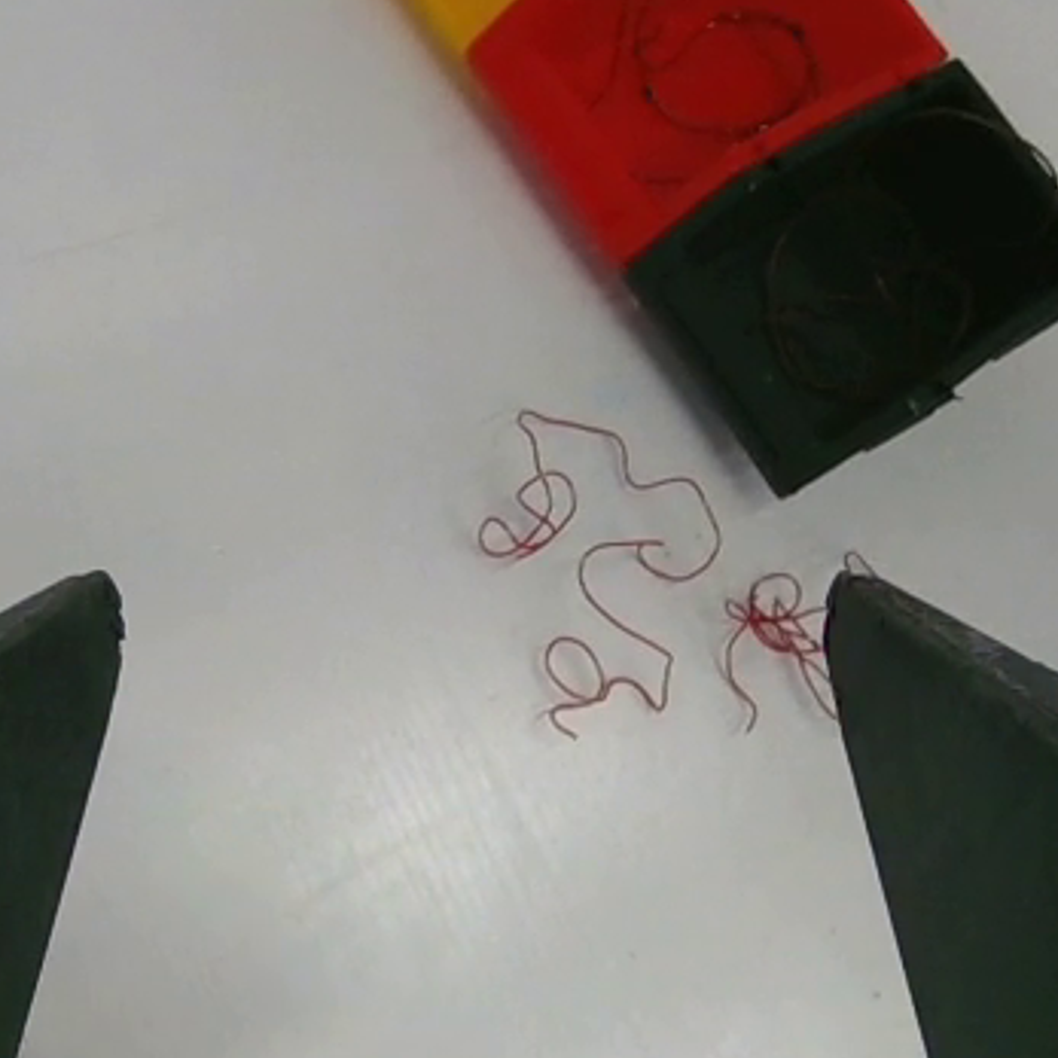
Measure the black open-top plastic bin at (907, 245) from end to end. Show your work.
Physical size ≈ 18.3 cm
Edge pixels: (704, 386), (1036, 153)
Size in the image = √((1036 − 704)² + (386 − 153)²) = 406 px
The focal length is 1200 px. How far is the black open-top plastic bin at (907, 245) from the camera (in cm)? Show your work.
Distance from the camera = focal length × physical size / size in the image = 1200 × 18.3 / 406 = 54.1 cm
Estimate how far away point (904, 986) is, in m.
0.469
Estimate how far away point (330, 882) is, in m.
0.430
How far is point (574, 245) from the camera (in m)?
0.545
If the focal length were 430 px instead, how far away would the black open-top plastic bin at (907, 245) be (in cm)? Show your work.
Distance from the camera = focal length × physical size / size in the image = 430 × 18.3 / 406 = 19.4 cm
